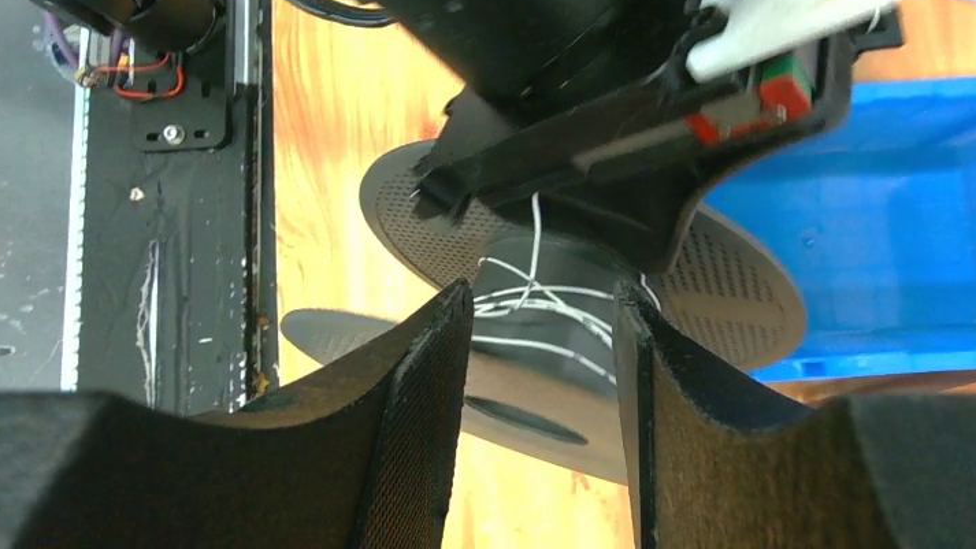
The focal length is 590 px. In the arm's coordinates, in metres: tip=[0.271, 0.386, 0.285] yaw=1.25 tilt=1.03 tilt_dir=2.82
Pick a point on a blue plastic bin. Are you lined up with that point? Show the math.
Blue plastic bin: at (942, 216)
Spot straight below the gripper: (549, 299)
Error right in the image ≈ 0.270 m
Error up in the image ≈ 0.065 m
Image right, in the arm's axes = (cos(yaw), sin(yaw)) = (cos(1.25), sin(1.25)) = (0.315, 0.949)
Image up, in the arm's axes = (-sin(yaw), cos(yaw)) = (-0.949, 0.315)
Move = error right × image right + error up × image up = 0.270 × (0.315, 0.949) + 0.065 × (-0.949, 0.315) = (0.023, 0.277) m
Goal = tip + move = (0.271, 0.386) + (0.023, 0.277) = (0.294, 0.663) m
Distance to move = √(0.023² + 0.277²) = 0.278 m
Lined up (within 0.02 m)? 0.278 ≥ 0.02, so no
